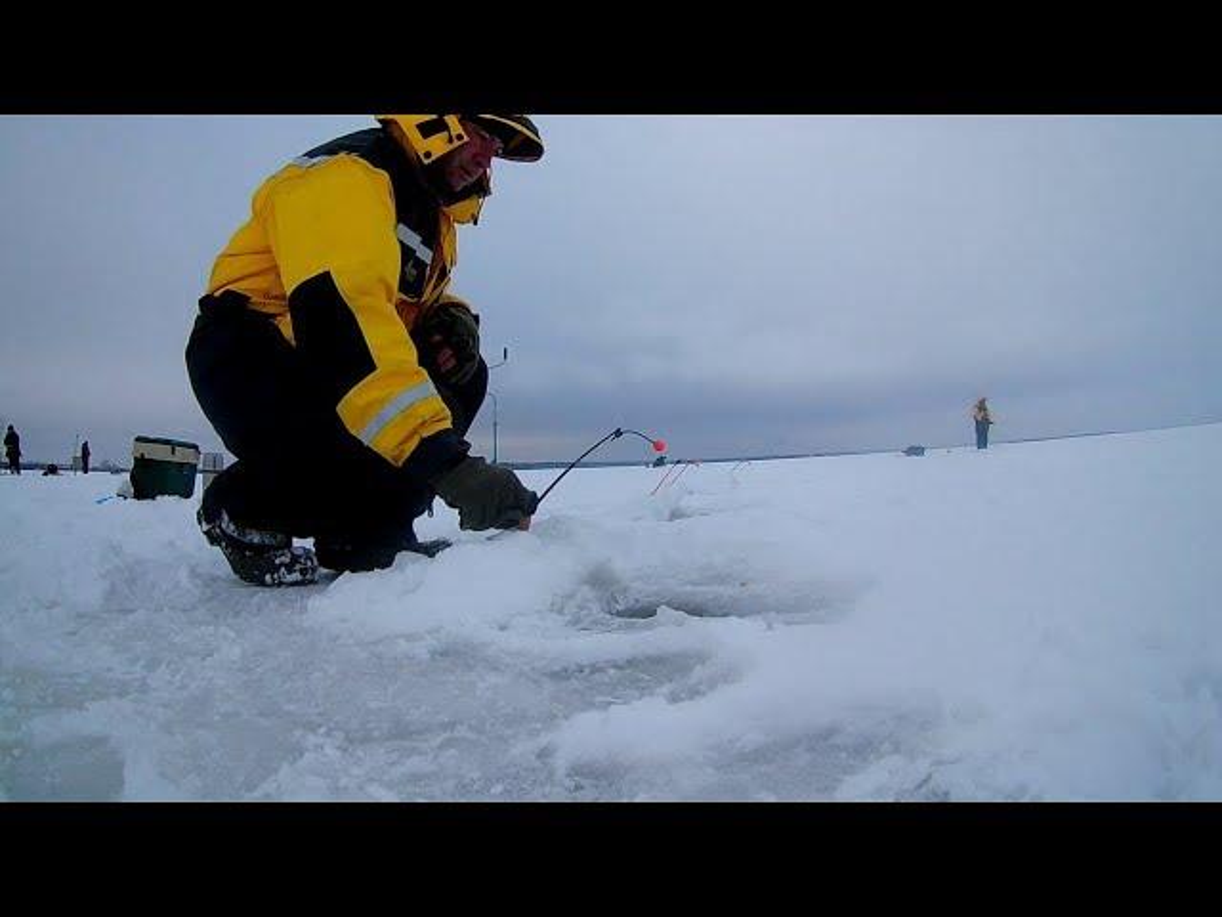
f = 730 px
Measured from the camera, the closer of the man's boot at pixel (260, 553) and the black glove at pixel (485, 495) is the black glove.
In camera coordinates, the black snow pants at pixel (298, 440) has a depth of 1.76 m.
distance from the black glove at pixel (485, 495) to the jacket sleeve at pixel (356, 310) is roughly 0.44 m
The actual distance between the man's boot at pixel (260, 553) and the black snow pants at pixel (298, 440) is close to 0.28 m.
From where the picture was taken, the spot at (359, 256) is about 1.44 m away.
